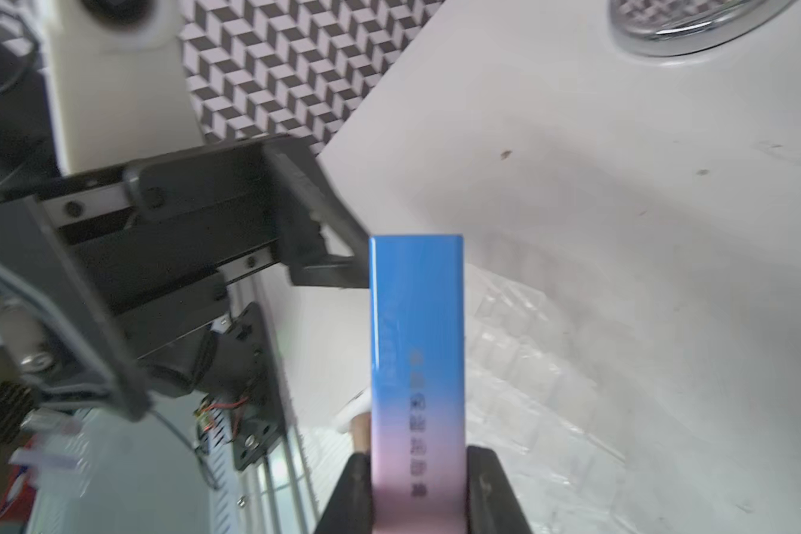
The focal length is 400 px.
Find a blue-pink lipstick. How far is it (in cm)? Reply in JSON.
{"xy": [416, 346], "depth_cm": 7.8}
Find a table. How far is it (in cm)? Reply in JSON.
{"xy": [663, 234], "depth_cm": 26.4}
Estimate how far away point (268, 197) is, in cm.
18.7
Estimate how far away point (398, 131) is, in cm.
51.0
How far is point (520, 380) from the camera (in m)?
0.275
